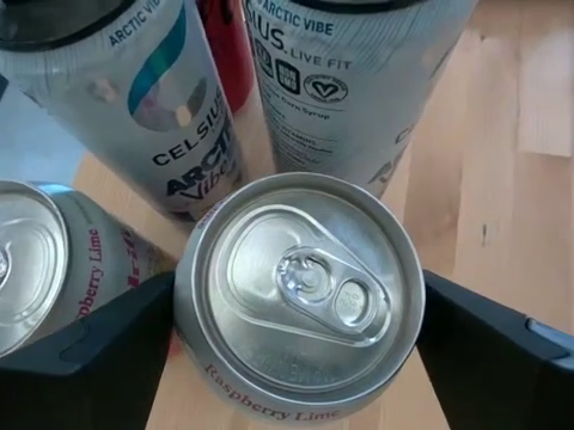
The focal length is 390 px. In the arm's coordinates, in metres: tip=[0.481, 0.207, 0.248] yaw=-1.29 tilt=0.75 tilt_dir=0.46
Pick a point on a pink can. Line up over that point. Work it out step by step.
Pink can: pixel (298, 287)
Where the gripper would land: (283, 286)
Offset right in the picture ≈ 0.005 m
Offset up in the picture ≈ -0.005 m
Picture right, in the arm's axes = (cos(yaw), sin(yaw)) = (cos(-1.29), sin(-1.29)) = (0.277, -0.961)
Picture up, in the arm's axes = (-sin(yaw), cos(yaw)) = (0.961, 0.277)
Move = offset right × picture right + offset up × picture up = 0.005 × (0.277, -0.961) + (-0.005) × (0.961, 0.277) = (-0.003, -0.006) m
Target = tip + move = (0.481, 0.207) + (-0.003, -0.006) = (0.478, 0.201) m
Length of the move = √((-0.003)² + (-0.006)²) = 0.007 m
Lined up before moving (within 0.02 m)? 0.007 < 0.02, so yes
